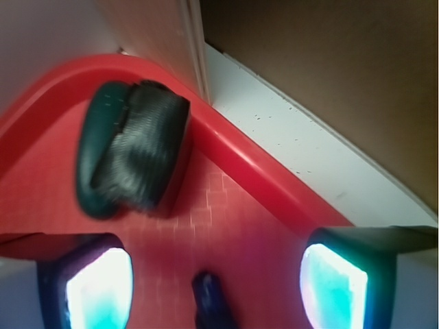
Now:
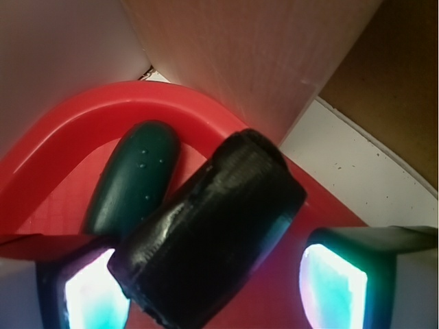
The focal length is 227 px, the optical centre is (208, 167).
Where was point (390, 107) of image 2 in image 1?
[286, 66]
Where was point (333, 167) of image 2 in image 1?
[252, 117]
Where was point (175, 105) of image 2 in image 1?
[129, 69]
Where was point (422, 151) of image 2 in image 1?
[318, 99]
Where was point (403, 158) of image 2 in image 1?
[310, 109]
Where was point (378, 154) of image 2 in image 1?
[290, 108]
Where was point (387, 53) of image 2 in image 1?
[269, 21]
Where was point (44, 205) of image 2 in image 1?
[37, 145]
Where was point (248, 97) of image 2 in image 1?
[168, 55]
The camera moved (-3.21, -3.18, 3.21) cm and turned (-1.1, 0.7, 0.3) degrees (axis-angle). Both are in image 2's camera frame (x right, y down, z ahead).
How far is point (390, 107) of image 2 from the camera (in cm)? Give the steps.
Match in image 1: (286, 66)
Lens distortion: too large to triangulate
Depth ≈ 8.2 cm
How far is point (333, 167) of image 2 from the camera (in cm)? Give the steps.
Match in image 1: (252, 117)
Lens distortion: small
With the camera's turn undone = (252, 117) rotated by (1.1, -0.7, -0.3) degrees = (249, 112)
Shift in x = 249 - 333 = -84 px
Pixels from centre = 249 - 208 = 41 px
Depth = (focal length · move right - pixels from centre · move ahead) / shift = (227 · (-3.21) - 41 · 3.21) / (-84) = (-728.67 - 131.61) / (-84) = -860.28 / (-84) = 10.2 cm
